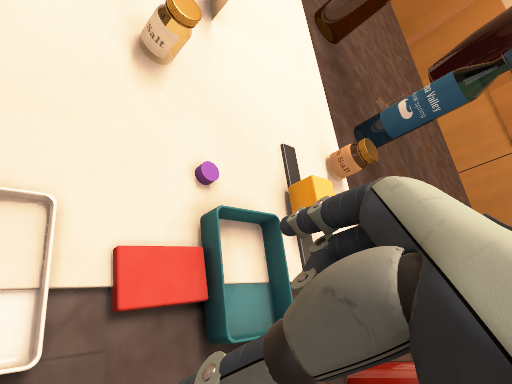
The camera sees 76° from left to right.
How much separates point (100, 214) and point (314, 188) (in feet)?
0.90

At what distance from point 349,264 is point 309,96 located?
24.94 inches

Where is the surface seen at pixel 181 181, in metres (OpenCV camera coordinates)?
(-0.085, -0.012, 0.377)

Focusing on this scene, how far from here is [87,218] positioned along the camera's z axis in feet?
0.96

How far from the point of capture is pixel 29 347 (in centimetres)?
23.8

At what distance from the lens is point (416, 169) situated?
98.7 cm

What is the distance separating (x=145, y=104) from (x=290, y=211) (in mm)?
248

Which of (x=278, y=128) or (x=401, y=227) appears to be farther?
(x=278, y=128)

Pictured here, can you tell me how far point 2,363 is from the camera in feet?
0.74

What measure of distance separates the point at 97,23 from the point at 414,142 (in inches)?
38.82

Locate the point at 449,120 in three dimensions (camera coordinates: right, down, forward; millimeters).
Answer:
(1232, -455, 2097)

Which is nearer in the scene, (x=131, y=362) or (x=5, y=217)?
(x=5, y=217)

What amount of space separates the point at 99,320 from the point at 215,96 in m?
0.32

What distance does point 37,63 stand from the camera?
31.4 centimetres

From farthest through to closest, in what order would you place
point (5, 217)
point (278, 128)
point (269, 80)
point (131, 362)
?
1. point (269, 80)
2. point (278, 128)
3. point (131, 362)
4. point (5, 217)

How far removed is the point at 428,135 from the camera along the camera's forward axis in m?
1.23

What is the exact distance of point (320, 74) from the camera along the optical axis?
0.77 m

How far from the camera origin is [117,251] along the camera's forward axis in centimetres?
29.2

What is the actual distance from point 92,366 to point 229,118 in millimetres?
338

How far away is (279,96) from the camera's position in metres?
0.59

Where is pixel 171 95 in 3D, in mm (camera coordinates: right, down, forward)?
(-107, -122, 416)

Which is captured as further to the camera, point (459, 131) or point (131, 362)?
point (459, 131)

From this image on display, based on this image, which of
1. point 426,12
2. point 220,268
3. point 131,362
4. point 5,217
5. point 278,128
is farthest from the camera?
point 426,12
